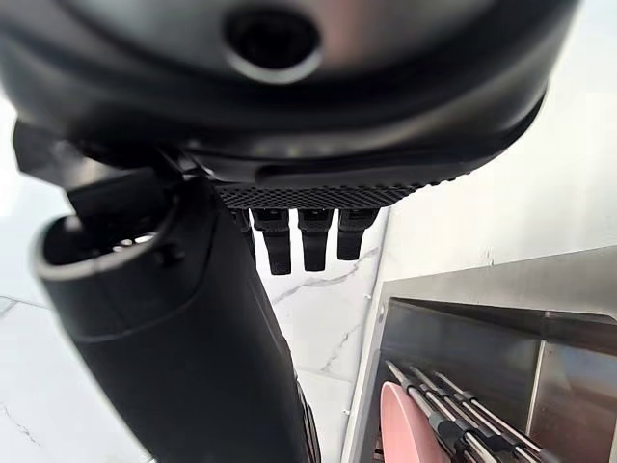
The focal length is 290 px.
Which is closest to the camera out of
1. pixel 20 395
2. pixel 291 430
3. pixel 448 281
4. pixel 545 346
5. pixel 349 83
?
pixel 349 83

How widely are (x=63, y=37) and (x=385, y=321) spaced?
31.4 cm

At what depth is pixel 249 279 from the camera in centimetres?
6.2

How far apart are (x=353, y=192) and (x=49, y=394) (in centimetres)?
60.9

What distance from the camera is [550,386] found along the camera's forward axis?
9.55 inches

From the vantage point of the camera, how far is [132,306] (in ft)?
0.154

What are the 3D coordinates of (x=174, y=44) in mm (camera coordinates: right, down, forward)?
(-19, -28, 41)

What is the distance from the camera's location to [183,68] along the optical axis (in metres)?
0.044

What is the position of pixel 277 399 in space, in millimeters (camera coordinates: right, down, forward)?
(-7, 36, 67)

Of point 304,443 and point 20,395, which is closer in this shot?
point 304,443

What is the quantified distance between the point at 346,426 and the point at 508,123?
52.6cm

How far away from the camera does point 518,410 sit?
0.253 metres

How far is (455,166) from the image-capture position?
0.062 metres

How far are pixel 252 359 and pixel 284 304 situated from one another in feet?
1.507

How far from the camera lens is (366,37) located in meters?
0.043

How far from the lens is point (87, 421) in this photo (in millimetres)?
448

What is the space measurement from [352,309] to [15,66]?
49.3 cm

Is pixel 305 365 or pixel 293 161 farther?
pixel 305 365

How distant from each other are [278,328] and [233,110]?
0.167ft

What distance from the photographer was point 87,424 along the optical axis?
0.448m

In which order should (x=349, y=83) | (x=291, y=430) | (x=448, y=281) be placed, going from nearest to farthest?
(x=349, y=83), (x=291, y=430), (x=448, y=281)

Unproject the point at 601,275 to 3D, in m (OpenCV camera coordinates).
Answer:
(0.089, 0.010, 0.087)
